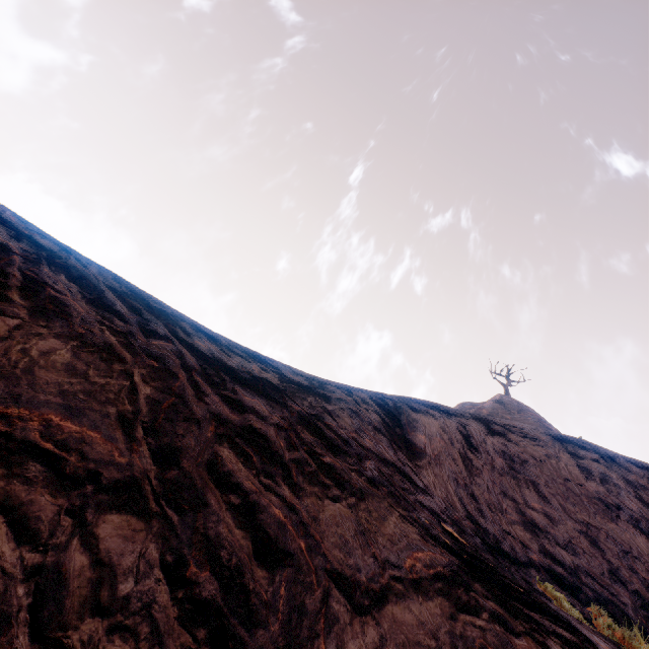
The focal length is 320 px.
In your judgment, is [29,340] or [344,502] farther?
[344,502]

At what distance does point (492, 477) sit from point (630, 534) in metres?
3.89

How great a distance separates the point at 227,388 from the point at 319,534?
1.73m

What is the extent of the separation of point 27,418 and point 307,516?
202cm

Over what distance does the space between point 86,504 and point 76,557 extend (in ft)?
0.81

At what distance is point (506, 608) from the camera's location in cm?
278

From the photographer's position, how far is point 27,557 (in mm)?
1291

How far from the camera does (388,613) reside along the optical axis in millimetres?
2264

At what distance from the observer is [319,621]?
195 centimetres

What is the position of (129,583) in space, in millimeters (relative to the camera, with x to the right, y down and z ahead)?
(-886, 1177, 1474)

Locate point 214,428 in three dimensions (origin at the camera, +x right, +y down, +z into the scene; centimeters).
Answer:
(-95, 90, 281)

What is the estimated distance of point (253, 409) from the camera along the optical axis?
140 inches

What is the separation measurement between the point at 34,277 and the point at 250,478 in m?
2.44

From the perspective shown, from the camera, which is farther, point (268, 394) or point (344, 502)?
point (268, 394)

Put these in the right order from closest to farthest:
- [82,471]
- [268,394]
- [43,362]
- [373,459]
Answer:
[82,471] → [43,362] → [268,394] → [373,459]

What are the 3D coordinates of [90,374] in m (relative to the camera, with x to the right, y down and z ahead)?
(-1.65, 0.35, 2.29)

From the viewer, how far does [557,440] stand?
11148 millimetres

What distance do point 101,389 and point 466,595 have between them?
10.9ft

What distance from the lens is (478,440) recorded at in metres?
8.99

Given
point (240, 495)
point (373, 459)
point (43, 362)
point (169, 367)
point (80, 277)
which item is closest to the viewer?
point (43, 362)

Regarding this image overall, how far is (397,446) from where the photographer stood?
244 inches

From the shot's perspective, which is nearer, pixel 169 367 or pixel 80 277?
pixel 169 367

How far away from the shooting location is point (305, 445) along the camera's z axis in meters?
3.66
